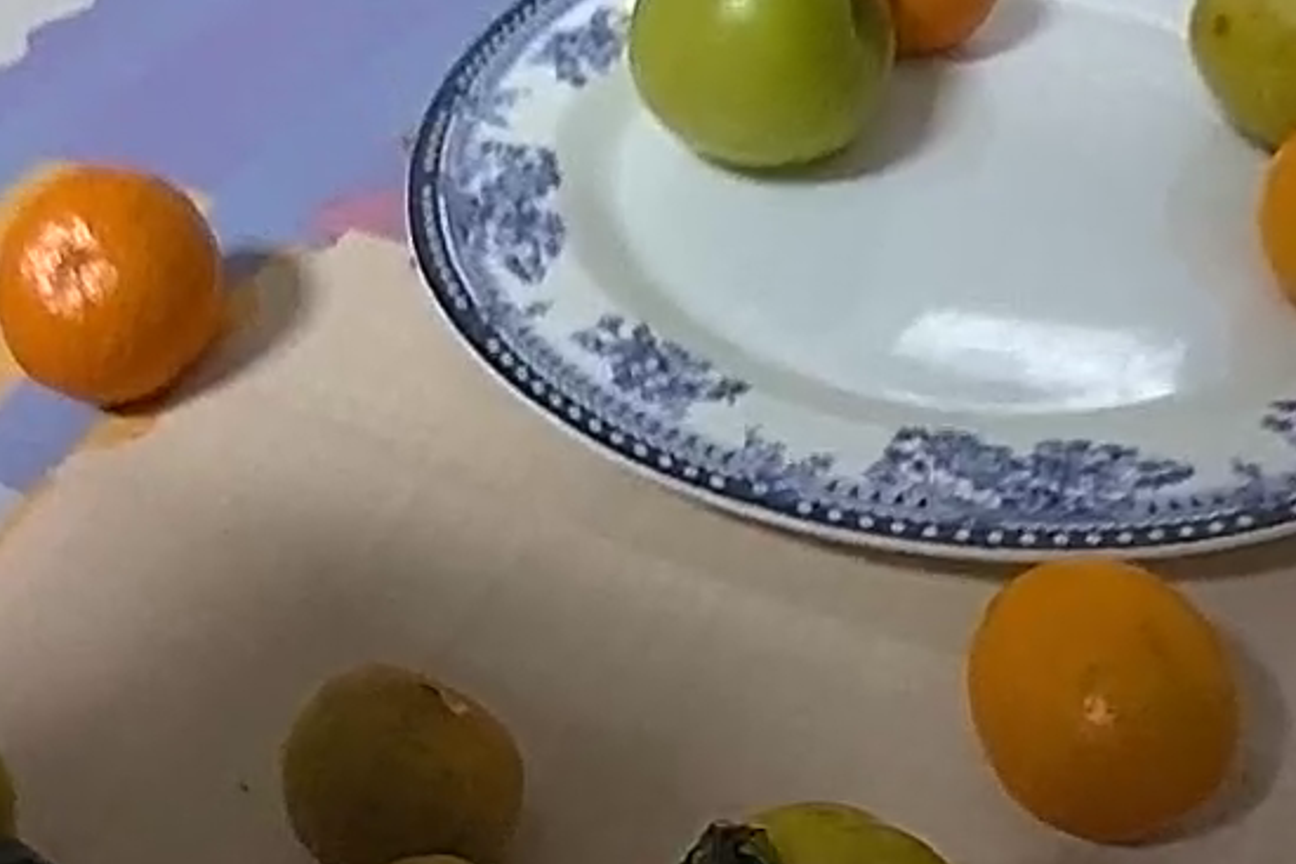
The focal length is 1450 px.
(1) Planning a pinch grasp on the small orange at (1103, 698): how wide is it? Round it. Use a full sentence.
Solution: The width across the small orange at (1103, 698) works out to 3 centimetres.
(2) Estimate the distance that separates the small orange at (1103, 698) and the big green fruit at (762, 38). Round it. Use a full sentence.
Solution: The real-world distance between the small orange at (1103, 698) and the big green fruit at (762, 38) is approximately 14 centimetres.
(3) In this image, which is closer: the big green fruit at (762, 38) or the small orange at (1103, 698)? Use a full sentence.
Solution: Between the big green fruit at (762, 38) and the small orange at (1103, 698), the one that comes first in depth is the small orange.
